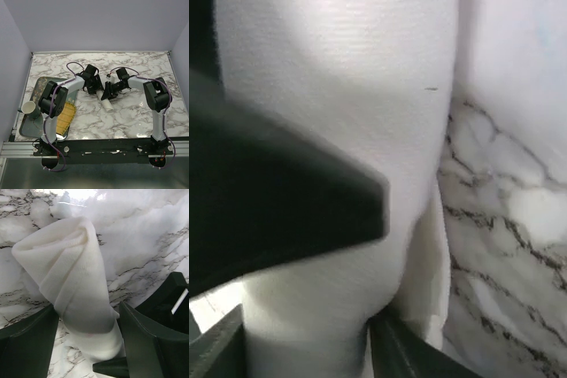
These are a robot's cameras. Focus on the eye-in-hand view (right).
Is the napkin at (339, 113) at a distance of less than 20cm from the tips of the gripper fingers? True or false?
True.
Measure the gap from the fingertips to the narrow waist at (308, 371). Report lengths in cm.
3.2cm.
